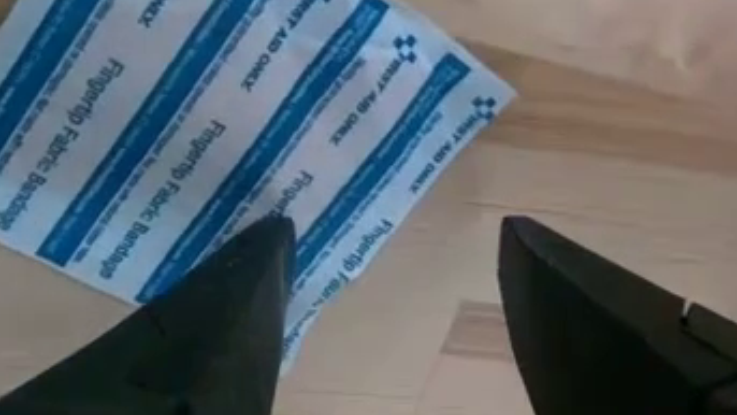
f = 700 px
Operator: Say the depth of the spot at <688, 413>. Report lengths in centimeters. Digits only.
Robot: 6.3
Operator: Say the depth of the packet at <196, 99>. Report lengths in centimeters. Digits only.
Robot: 9.3
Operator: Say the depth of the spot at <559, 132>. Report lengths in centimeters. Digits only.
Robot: 11.2
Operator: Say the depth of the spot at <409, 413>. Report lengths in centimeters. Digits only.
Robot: 13.3
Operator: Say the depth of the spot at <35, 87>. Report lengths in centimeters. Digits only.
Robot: 8.6
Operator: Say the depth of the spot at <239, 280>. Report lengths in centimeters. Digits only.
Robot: 8.3
